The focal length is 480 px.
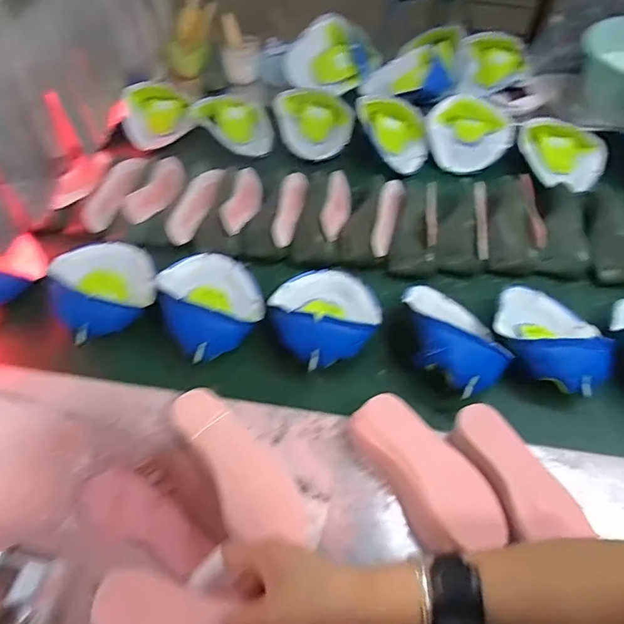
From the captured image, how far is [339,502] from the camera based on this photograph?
1.892 ft

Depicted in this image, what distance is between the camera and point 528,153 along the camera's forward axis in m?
1.019

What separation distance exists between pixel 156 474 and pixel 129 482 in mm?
33

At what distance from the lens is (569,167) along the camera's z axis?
1.021 metres

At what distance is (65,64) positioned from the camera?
867mm

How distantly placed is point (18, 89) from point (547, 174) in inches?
38.10

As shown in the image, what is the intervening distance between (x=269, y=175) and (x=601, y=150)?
27.93 inches

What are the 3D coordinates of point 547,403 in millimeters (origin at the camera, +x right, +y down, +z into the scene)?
(337, 131, 685)

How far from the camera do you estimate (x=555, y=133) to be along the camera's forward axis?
1060mm

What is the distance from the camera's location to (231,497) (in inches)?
20.33

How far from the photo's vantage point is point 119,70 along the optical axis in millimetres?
1051

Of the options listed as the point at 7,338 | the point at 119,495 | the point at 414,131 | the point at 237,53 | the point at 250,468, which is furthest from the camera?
the point at 237,53

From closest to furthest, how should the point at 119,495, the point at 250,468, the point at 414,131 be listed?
the point at 250,468 < the point at 119,495 < the point at 414,131

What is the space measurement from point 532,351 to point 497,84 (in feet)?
2.616

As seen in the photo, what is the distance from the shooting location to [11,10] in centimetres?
72.3

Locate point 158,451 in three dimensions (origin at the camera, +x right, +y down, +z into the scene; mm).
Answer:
(-199, 181, 620)

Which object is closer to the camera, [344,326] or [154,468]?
[154,468]

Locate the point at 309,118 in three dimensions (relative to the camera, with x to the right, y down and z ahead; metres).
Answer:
(-0.006, -0.442, 1.096)

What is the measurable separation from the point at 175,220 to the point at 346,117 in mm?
495

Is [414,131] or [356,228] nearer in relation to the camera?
[356,228]

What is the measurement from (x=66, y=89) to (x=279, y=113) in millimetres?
430

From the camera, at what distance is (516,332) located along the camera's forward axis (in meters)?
0.755

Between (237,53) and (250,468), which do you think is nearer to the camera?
(250,468)
